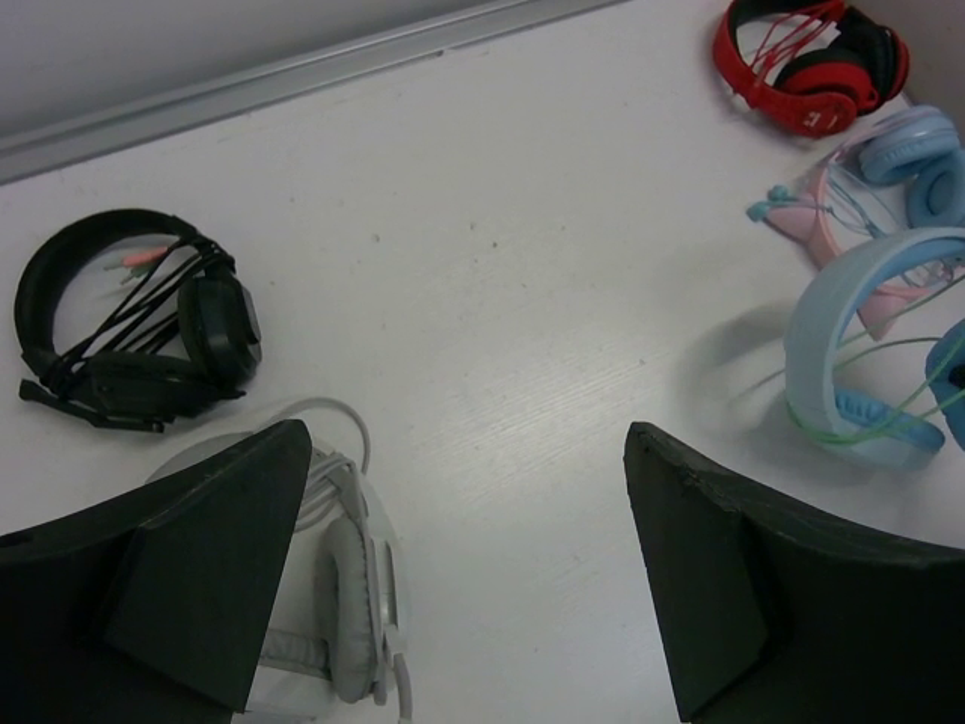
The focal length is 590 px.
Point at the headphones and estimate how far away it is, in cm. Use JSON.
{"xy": [125, 385], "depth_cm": 40.0}
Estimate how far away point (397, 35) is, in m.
0.601
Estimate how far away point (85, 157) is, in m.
0.513
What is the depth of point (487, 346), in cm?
51.8
